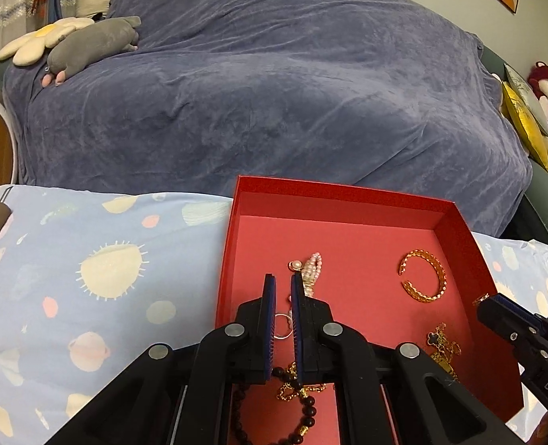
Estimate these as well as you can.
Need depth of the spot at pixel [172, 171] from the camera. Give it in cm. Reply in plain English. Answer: That's 66.3 centimeters.
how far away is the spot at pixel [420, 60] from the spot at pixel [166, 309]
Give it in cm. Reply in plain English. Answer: Just about 122.8 centimeters.
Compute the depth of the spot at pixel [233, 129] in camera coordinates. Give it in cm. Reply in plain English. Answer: Depth: 59.2 centimeters.
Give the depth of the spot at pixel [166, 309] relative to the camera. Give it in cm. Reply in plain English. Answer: The depth is 16.9 centimeters.
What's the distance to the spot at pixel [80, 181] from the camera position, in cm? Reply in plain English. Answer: Around 65.9 centimeters.
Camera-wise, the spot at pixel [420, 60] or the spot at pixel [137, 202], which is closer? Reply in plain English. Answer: The nearer one is the spot at pixel [137, 202].
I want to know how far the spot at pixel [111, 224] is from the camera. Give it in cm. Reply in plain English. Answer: Roughly 20.8 centimeters.
